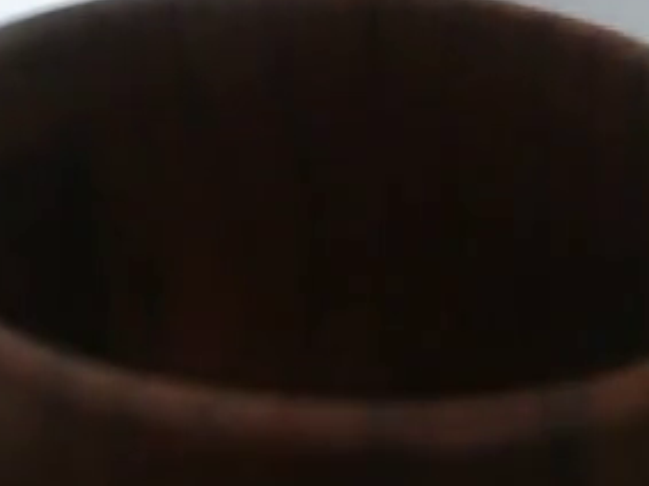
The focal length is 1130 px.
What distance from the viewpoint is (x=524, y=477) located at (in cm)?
6.1

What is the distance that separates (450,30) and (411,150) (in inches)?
0.53

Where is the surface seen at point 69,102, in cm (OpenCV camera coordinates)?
(-2.4, -1.4, 10.7)

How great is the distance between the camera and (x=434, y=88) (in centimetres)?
11.7

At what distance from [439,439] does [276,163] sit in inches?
2.52

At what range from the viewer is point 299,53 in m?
0.115

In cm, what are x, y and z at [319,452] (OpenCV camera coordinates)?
(0.0, 1.0, 5.8)

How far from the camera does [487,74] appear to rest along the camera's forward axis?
0.378 ft

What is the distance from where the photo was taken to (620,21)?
0.554 m

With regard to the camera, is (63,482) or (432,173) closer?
(63,482)

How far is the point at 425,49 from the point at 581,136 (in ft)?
0.059

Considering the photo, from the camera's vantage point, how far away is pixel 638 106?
10.7 cm

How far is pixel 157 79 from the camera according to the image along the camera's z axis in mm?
112

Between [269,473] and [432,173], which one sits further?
[432,173]

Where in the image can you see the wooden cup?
[317,390]

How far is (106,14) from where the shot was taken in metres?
0.107

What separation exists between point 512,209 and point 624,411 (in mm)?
57
